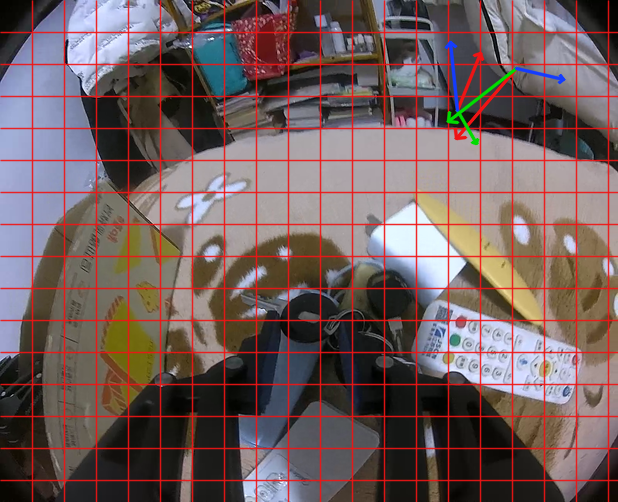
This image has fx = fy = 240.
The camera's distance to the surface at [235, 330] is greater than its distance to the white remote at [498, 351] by 0.07 m.
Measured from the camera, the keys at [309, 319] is 0.12 m away.
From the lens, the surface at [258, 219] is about 0.23 m away.
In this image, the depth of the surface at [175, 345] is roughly 0.17 m.
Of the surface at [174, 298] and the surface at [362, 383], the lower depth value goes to the surface at [362, 383].
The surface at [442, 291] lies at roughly 0.13 m from the camera.
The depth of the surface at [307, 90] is 0.78 m.
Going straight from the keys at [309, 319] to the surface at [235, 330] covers 0.08 m.
